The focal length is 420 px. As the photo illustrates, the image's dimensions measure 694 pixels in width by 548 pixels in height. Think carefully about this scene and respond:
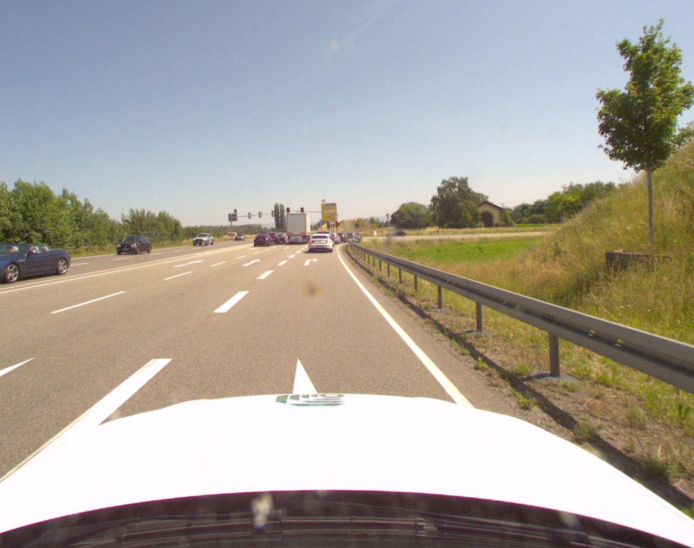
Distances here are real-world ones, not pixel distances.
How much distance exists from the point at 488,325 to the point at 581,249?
802 centimetres

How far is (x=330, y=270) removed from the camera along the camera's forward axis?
1688 cm

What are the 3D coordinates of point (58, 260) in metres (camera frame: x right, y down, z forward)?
(-11.39, -0.50, 15.42)

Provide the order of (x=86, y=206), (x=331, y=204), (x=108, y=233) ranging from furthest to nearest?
(x=331, y=204) > (x=108, y=233) > (x=86, y=206)

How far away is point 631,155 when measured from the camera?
10.2m

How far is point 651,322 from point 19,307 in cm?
1180

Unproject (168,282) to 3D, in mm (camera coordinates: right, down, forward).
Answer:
(-5857, 263, 13196)

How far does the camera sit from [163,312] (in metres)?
8.17

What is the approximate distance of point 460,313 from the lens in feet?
26.8

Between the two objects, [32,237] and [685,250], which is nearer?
[685,250]

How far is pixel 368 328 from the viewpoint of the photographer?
22.4 feet

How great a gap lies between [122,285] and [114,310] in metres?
4.61

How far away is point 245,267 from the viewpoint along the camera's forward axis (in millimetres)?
18523

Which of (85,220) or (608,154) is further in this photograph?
(85,220)

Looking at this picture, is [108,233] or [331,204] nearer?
[108,233]

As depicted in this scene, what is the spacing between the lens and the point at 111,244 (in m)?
40.9

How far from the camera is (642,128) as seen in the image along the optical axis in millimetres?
10224

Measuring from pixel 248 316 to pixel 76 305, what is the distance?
4.35 m

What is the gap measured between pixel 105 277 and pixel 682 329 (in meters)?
16.0

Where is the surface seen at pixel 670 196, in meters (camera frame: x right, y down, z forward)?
(8.64, -2.14, 12.31)

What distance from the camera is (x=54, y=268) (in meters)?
15.5

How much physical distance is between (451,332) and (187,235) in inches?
2745

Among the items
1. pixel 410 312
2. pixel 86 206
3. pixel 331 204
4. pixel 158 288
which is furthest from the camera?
pixel 331 204
